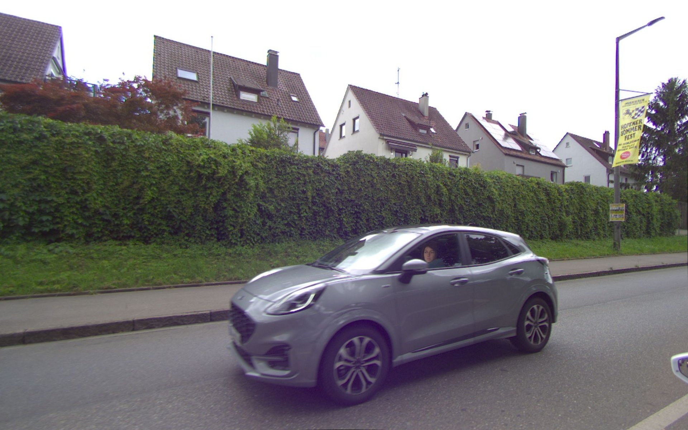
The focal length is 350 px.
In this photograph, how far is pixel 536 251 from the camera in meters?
4.63

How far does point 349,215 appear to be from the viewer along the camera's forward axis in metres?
12.5

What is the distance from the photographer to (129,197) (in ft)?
30.5

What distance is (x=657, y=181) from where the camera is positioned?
109ft

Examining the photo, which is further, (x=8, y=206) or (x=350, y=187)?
(x=350, y=187)

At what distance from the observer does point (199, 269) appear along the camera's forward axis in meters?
8.59

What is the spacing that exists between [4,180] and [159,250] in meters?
3.54

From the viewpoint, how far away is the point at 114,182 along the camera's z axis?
918cm

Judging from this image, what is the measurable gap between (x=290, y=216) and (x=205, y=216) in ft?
8.48

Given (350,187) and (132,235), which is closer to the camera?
(132,235)

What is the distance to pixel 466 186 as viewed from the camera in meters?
15.3

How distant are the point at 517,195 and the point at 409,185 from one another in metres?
6.83

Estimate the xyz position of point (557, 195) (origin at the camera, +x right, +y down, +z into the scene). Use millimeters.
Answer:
(11221, -1117, 18812)

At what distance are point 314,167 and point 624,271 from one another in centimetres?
1110

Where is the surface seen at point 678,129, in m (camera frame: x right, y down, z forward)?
(32.65, -8.35, 34.76)

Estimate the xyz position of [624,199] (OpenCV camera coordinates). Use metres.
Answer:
(17.71, -1.09, 22.48)

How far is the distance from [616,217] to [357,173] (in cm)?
1470

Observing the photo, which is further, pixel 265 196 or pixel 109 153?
pixel 265 196

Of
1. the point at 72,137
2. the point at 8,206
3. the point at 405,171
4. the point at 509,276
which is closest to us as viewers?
the point at 509,276

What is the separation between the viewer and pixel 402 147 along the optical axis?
28052mm

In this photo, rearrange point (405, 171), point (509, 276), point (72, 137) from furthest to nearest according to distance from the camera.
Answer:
point (405, 171) → point (72, 137) → point (509, 276)

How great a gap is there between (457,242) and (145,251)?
7828 mm

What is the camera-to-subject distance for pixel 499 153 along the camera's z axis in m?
34.5
